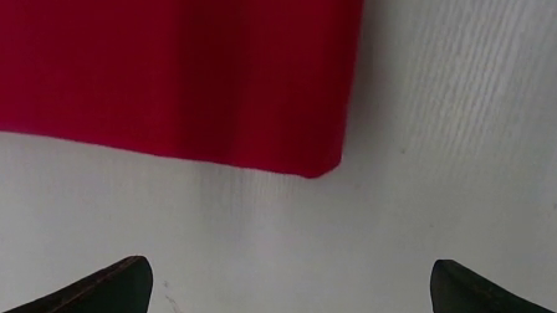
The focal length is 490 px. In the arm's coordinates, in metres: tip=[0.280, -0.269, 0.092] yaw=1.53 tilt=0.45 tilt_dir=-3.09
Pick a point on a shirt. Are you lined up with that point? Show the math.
Shirt: at (141, 18)
Spot straight below the gripper: (303, 180)
Error right in the picture ≈ -0.058 m
Error up in the picture ≈ 0.069 m
Picture right, in the arm's axes = (cos(yaw), sin(yaw)) = (cos(1.53), sin(1.53)) = (0.041, 0.999)
Picture up, in the arm's axes = (-sin(yaw), cos(yaw)) = (-0.999, 0.041)
Move = error right × picture right + error up × picture up = -0.058 × (0.041, 0.999) + 0.069 × (-0.999, 0.041) = (-0.071, -0.055) m
New position = tip + move = (0.280, -0.269) + (-0.071, -0.055) = (0.209, -0.324) m
Length of the move = √((-0.071)² + (-0.055)²) = 0.090 m
Lined up (within 0.02 m)? 0.090 ≥ 0.02, so no
